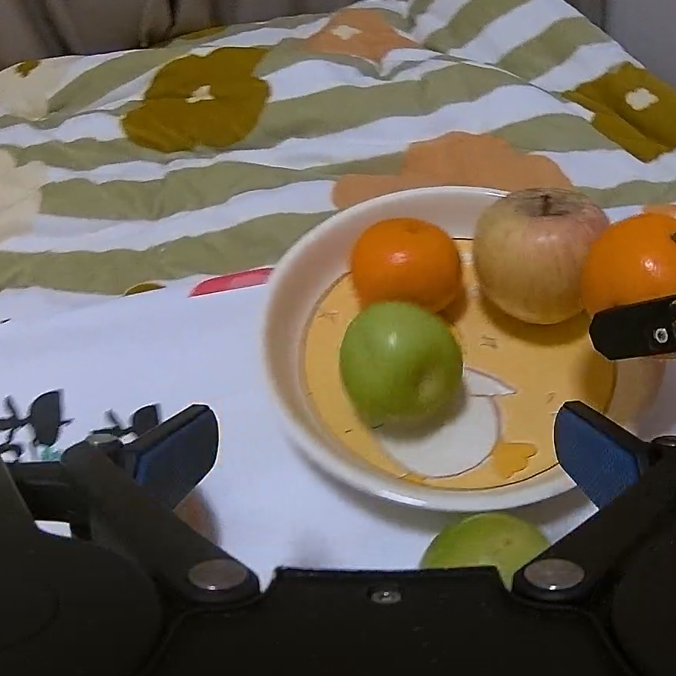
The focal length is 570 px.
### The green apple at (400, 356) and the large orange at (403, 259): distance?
64 mm

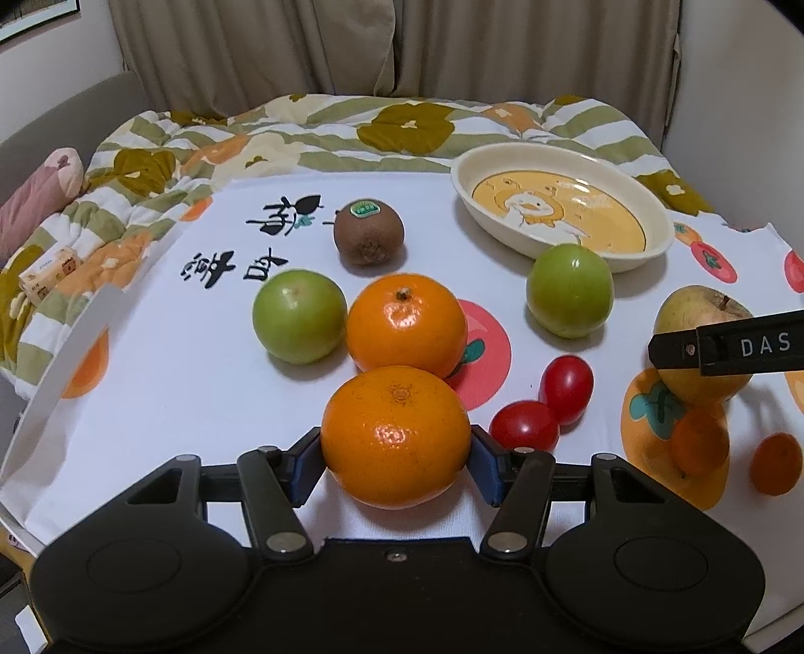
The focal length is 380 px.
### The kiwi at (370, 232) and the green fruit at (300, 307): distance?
85 mm

